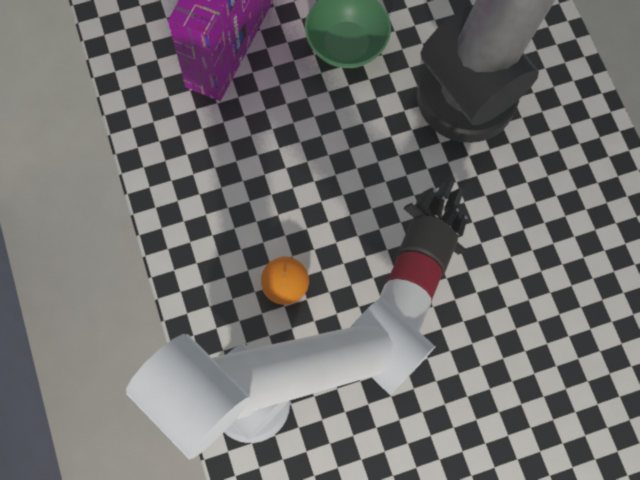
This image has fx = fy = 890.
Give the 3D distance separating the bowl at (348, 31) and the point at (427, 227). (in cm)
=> 37.0
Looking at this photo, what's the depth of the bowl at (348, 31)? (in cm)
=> 124.9
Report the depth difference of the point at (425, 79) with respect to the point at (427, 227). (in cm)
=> 17.4
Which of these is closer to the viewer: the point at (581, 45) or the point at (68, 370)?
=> point at (581, 45)
